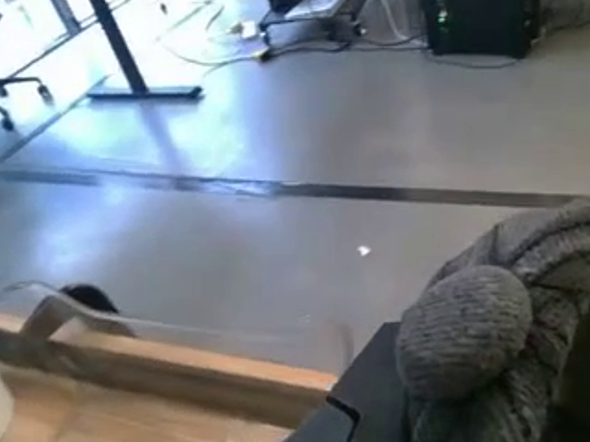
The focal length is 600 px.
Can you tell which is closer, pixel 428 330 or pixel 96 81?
pixel 428 330

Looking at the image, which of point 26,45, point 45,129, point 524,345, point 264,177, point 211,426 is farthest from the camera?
point 26,45

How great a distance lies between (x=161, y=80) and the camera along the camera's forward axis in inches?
130.54

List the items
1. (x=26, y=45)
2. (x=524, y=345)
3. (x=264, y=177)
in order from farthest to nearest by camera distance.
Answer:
(x=26, y=45) → (x=264, y=177) → (x=524, y=345)

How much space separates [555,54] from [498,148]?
0.710 metres

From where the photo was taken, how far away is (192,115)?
9.494ft

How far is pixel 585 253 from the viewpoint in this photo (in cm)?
7.6

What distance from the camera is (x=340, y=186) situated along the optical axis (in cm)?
210.6

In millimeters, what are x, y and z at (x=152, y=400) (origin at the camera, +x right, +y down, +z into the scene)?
(-101, 128, 436)

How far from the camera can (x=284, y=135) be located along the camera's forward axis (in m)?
2.507

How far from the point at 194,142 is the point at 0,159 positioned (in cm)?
105.2

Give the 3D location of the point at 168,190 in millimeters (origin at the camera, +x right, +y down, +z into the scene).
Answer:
(-482, -116, 2408)

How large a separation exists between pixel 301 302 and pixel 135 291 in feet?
1.920

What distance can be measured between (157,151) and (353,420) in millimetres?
2704

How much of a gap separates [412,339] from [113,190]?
2.566m

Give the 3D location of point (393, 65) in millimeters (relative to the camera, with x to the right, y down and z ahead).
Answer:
(457, -712, 2741)

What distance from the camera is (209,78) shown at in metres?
3.185

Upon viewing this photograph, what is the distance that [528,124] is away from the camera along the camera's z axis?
2.076 metres

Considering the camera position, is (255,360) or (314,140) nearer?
(255,360)

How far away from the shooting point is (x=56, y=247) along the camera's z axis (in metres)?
2.299

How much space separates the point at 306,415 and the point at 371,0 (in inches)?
129.07

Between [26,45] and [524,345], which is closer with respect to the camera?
[524,345]

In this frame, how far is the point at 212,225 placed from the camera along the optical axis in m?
2.140
